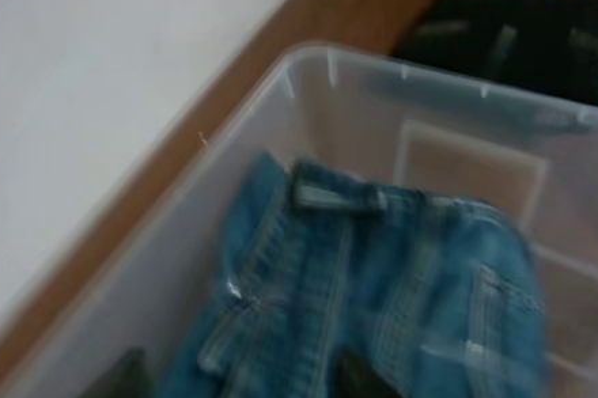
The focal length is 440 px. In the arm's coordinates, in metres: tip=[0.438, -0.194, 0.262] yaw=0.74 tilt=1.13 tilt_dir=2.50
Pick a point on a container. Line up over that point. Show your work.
Container: pixel (413, 125)
Where the gripper would land: below the picture
Error right in the picture ≈ 0.070 m
Error up in the picture ≈ 0.211 m
Picture right, in the arm's axes = (cos(yaw), sin(yaw)) = (cos(0.74), sin(0.74)) = (0.738, 0.674)
Picture up, in the arm's axes = (-sin(yaw), cos(yaw)) = (-0.674, 0.738)
Move = error right × picture right + error up × picture up = 0.070 × (0.738, 0.674) + 0.211 × (-0.674, 0.738) = (-0.091, 0.203) m
Target = tip + move = (0.438, -0.194) + (-0.091, 0.203) = (0.347, 0.009) m
Distance to move = √((-0.091)² + 0.203²) = 0.222 m
Lined up already (within 0.02 m)? 0.222 ≥ 0.02, so no
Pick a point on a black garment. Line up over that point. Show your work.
Black garment: pixel (553, 44)
Where the gripper would land: below the picture
Error right in the picture ≈ 0.203 m
Error up in the picture ≈ 0.305 m
Picture right, in the arm's axes = (cos(yaw), sin(yaw)) = (cos(0.74), sin(0.74)) = (0.738, 0.674)
Picture up, in the arm's axes = (-sin(yaw), cos(yaw)) = (-0.674, 0.738)
Move = error right × picture right + error up × picture up = 0.203 × (0.738, 0.674) + 0.305 × (-0.674, 0.738) = (-0.056, 0.362) m
Target = tip + move = (0.438, -0.194) + (-0.056, 0.362) = (0.382, 0.168) m
Distance to move = √((-0.056)² + 0.362²) = 0.366 m
Lined up already (within 0.02 m)? 0.366 ≥ 0.02, so no
